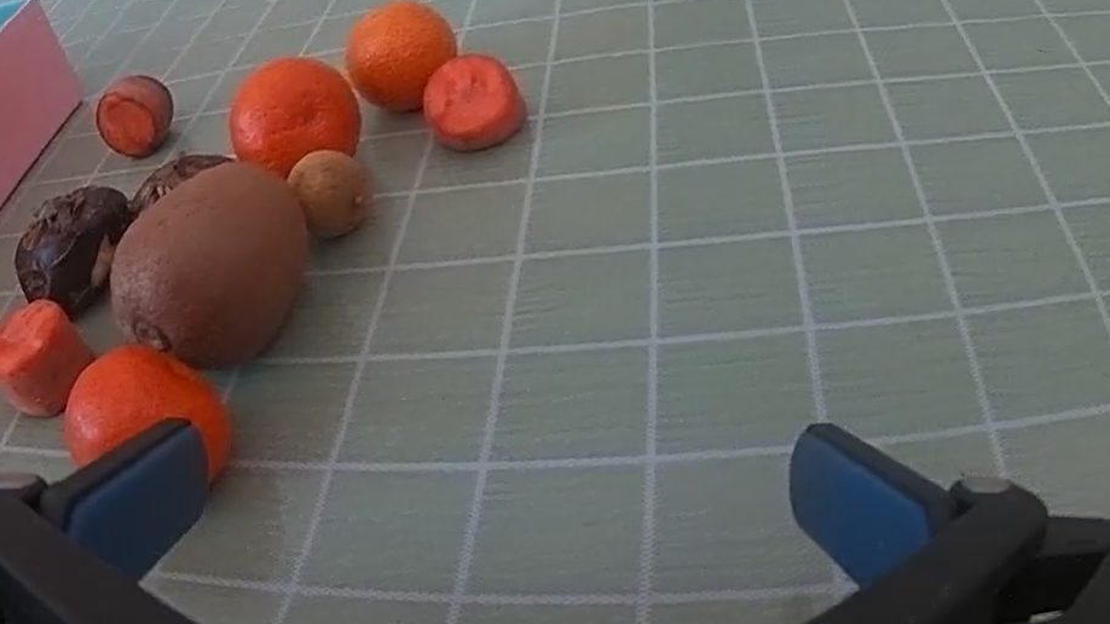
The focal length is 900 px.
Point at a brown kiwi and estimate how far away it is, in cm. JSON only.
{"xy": [204, 282], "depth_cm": 20.7}
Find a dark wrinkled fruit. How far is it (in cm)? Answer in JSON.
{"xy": [63, 260], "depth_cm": 25.6}
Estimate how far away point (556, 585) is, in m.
0.165
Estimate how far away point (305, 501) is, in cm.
19.5
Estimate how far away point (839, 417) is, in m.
0.180
